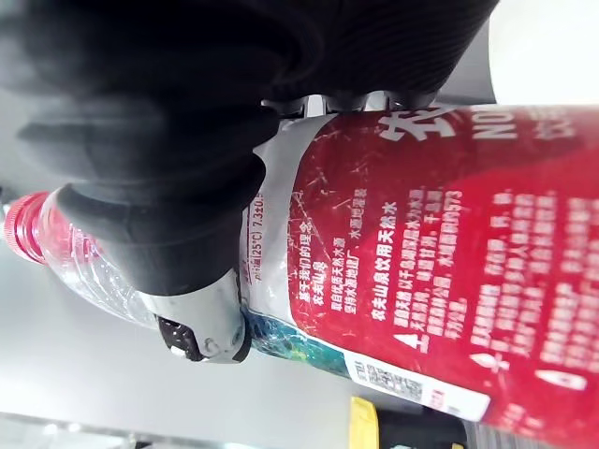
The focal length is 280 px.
what is distance of the spot at (354, 192) to the camera About 2.7 inches
What's the depth of the spot at (283, 242) in this frame? About 3.1 inches
distance from the spot at (406, 85) to the spot at (380, 203)? About 1.5 inches
Find the distance between the spot at (380, 203) and the camera. About 2.6 inches
